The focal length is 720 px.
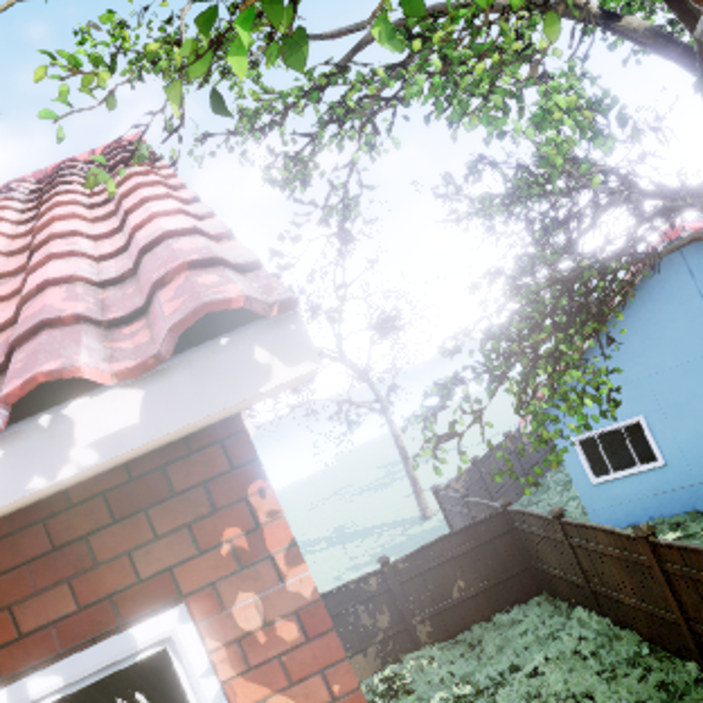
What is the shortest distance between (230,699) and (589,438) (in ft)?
62.0

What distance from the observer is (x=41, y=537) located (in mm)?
2729

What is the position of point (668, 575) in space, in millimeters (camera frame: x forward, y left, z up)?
(11815, -5023, -3624)

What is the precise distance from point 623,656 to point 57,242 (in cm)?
1304

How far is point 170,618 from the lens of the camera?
8.98ft

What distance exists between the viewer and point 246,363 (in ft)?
7.63

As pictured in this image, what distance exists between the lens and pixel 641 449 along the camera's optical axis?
19631 millimetres

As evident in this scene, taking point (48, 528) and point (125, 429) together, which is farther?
point (48, 528)

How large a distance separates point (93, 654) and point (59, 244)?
2074mm

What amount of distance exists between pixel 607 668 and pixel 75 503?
42.4 ft

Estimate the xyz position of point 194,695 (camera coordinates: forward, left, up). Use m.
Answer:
(2.74, 0.62, -1.35)

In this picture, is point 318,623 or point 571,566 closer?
point 318,623

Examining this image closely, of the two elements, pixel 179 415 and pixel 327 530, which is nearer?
pixel 179 415

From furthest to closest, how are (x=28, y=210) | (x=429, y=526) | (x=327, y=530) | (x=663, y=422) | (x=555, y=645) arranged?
(x=327, y=530) > (x=429, y=526) > (x=663, y=422) > (x=555, y=645) > (x=28, y=210)

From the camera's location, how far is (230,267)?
2743 millimetres

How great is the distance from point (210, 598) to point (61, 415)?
104cm

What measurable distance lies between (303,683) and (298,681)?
0.02m

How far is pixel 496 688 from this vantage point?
45.8ft

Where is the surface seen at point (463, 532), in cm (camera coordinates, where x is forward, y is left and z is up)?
(1787, -268, -452)

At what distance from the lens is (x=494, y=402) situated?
264 ft

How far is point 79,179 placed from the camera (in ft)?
19.3

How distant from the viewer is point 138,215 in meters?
3.77

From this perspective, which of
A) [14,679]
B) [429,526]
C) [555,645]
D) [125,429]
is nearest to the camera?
[125,429]
